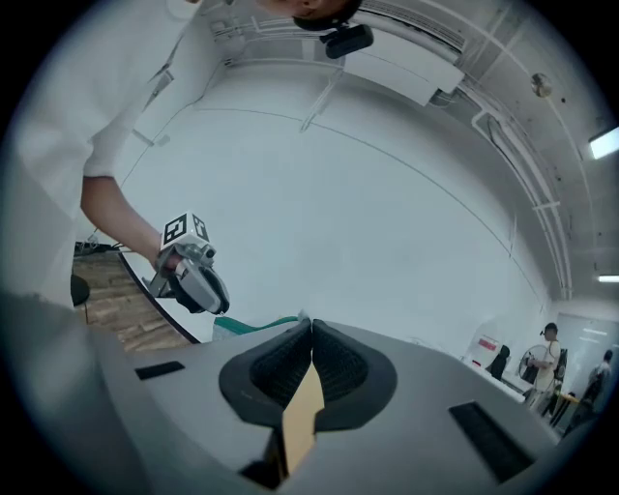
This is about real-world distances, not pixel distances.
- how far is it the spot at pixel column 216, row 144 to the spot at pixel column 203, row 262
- roughly 1.45 meters
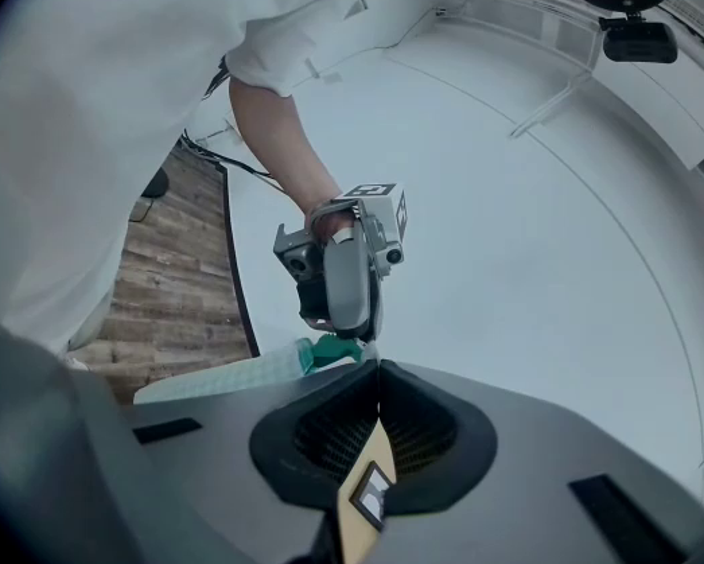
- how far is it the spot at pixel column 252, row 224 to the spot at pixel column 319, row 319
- roughly 1.58 meters
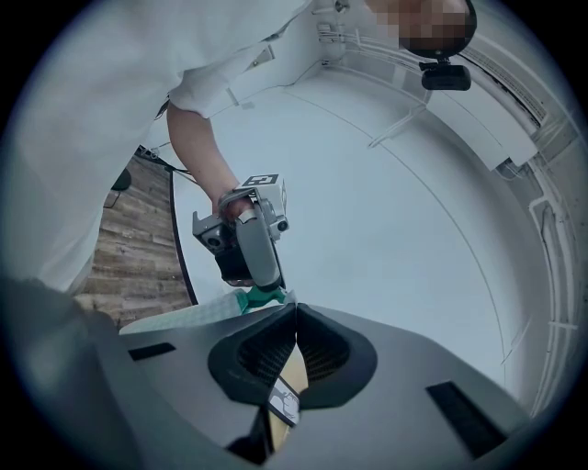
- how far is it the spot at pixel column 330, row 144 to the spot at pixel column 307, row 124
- roughly 0.40 meters
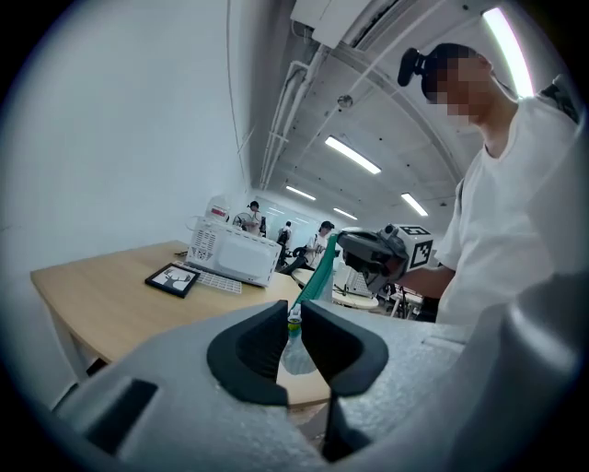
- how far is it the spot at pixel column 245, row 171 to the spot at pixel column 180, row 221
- roughly 2.43 meters
